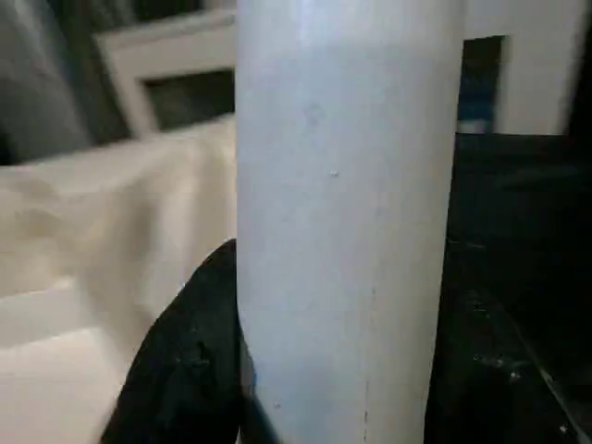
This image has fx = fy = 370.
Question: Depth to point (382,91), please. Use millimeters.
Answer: 61 millimeters

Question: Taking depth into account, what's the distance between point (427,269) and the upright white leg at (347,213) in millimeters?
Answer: 21 millimeters

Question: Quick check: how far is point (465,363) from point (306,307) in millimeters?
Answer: 31 millimeters

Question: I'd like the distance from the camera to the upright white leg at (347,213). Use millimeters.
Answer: 65 millimeters

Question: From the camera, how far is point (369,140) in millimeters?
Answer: 63 millimeters

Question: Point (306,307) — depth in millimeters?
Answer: 68 millimeters

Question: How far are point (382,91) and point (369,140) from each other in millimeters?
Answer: 8 millimeters

